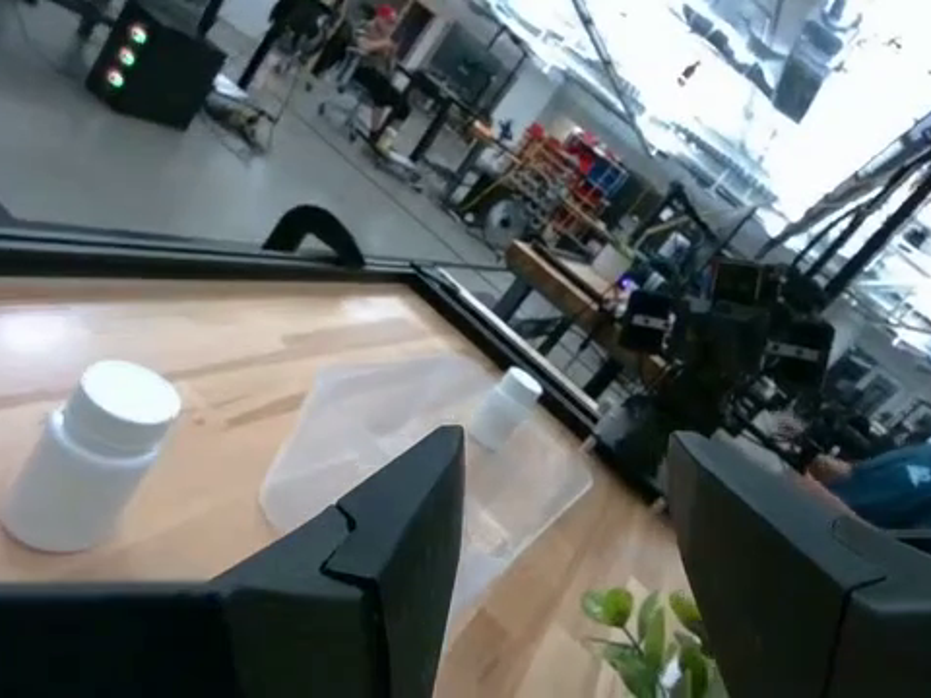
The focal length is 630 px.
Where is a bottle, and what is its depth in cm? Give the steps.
Location: (97, 448)
Opposite edges: (36, 547), (143, 369)
Size in the image = sqrt((143 - 36)^2 + (547 - 369)^2) = 208 px
Physical size: about 7.9 cm
Depth = focal length * physical size / size in the image = 630 * 7.9 / 208 = 23.9 cm
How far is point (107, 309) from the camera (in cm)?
38.9
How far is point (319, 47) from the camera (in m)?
4.114
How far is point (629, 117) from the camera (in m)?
4.417
